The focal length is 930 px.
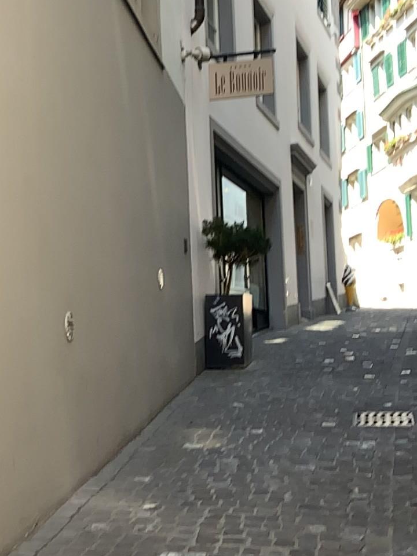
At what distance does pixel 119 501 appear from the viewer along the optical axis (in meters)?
4.44

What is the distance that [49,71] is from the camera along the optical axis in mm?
4657

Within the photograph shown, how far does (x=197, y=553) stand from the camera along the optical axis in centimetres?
369

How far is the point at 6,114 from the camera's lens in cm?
401

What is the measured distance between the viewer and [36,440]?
13.6 ft

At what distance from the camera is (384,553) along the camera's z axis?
141 inches

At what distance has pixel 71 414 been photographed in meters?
4.67
